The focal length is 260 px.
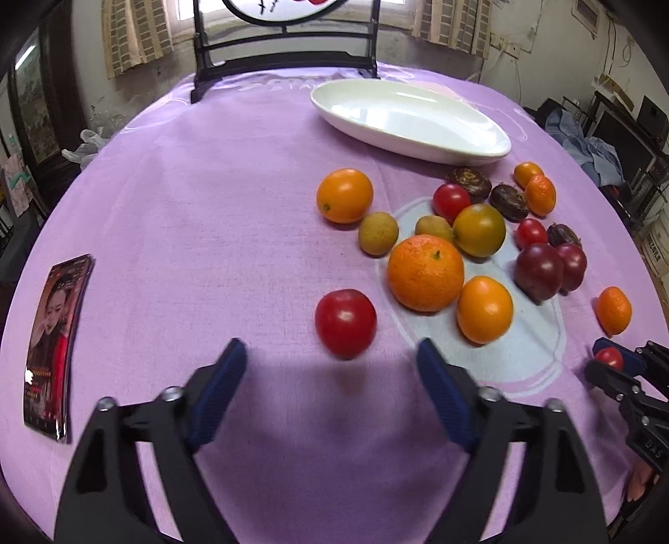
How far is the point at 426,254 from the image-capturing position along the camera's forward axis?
0.13 meters

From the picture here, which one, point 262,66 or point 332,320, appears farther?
point 262,66

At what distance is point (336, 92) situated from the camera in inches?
11.55

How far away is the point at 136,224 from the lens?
0.17 meters

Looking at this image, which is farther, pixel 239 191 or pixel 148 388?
pixel 239 191

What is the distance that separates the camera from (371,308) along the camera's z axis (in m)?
0.12

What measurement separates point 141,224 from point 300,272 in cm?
15.0

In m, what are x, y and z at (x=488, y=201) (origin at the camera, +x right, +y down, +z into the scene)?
(0.152, -0.071, 0.206)

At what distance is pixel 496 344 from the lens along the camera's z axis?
0.427 feet

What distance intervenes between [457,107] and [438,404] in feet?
1.36

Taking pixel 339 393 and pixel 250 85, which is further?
pixel 250 85

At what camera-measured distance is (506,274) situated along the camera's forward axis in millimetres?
160

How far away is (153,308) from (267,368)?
3.43 inches

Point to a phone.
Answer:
(54, 343)

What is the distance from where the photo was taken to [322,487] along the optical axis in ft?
0.30

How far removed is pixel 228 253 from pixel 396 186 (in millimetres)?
143

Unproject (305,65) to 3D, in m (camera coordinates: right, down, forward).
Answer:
(-0.051, -0.417, 0.382)

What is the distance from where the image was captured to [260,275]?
0.15m
